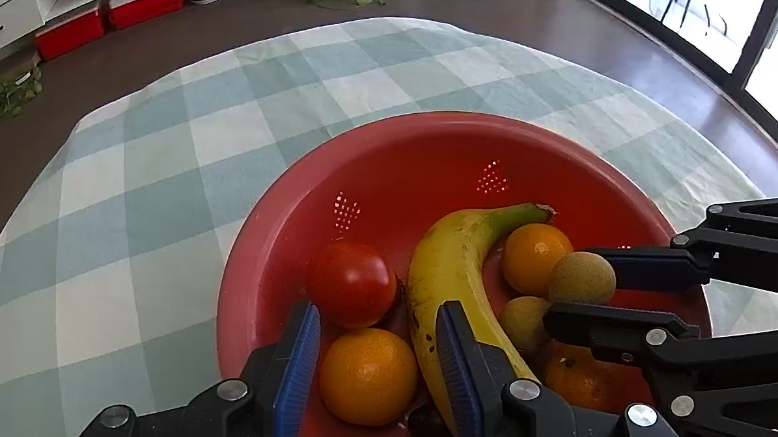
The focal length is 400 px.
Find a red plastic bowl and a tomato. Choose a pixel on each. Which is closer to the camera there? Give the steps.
Red plastic bowl: pixel (379, 184), depth ≈ 18.9 cm
Tomato: pixel (350, 283), depth ≈ 14.0 cm
Depths: 14.0 < 18.9
Closer to the camera: tomato
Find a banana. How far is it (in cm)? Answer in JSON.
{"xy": [444, 272], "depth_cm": 15.5}
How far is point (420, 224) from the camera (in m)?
0.20
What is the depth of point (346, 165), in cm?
17.4
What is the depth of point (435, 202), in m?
0.20
